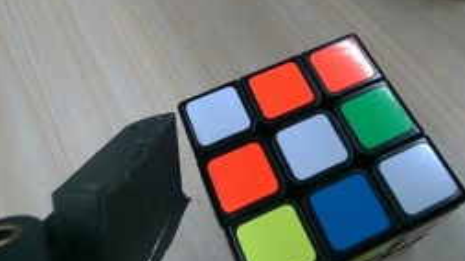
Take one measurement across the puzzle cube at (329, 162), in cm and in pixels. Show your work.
Real size ≈ 5.5 cm
Edges: (213, 211), (420, 125)
Size in the image = √((420 - 213)² + (211 - 125)²) = 224 px
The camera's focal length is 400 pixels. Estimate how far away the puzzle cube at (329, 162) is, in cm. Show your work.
Distance from the camera = focal length × real size / size in the image = 400 × 5.5 / 224 = 9.8 cm
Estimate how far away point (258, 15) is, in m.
0.20
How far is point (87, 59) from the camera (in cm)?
19.0
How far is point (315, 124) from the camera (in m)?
0.10
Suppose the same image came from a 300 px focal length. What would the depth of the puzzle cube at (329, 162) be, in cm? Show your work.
Distance from the camera = focal length × real size / size in the image = 300 × 5.5 / 224 = 7.4 cm
